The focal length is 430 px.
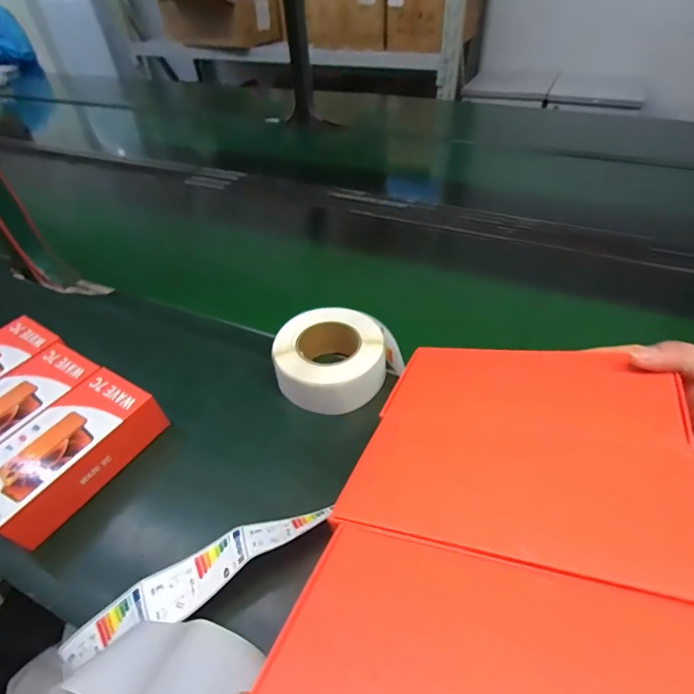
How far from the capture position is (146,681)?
0.798 ft

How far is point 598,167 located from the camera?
1797 millimetres

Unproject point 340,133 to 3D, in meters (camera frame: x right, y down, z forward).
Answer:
(-0.025, -1.018, 2.125)

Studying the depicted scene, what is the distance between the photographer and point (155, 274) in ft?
4.816

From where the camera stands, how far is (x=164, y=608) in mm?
359

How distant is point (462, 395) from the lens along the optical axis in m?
0.306

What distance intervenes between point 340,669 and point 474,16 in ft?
9.100

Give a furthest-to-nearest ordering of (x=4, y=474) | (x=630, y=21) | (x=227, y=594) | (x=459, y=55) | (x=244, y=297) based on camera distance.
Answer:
(x=630, y=21)
(x=459, y=55)
(x=244, y=297)
(x=4, y=474)
(x=227, y=594)

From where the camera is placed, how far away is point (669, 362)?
26.3cm

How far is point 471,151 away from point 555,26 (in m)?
0.772

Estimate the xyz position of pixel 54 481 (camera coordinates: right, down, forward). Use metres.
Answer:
(-0.289, 0.135, 0.419)

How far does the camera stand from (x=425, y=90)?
6.376 feet

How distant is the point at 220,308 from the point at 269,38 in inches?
60.95

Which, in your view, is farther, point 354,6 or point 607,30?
point 607,30

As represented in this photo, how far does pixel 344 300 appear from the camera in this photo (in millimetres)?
1788

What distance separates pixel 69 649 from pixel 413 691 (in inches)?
13.62

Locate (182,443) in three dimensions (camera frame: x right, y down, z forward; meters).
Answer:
(-0.204, 0.123, 0.526)

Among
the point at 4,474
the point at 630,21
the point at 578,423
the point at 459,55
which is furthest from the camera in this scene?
the point at 630,21

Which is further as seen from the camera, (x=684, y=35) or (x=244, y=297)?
(x=684, y=35)

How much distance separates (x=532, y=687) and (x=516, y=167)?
7.232 ft

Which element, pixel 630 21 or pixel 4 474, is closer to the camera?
pixel 4 474

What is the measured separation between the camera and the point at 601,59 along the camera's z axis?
7.255 ft

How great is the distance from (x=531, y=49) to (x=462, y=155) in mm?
714
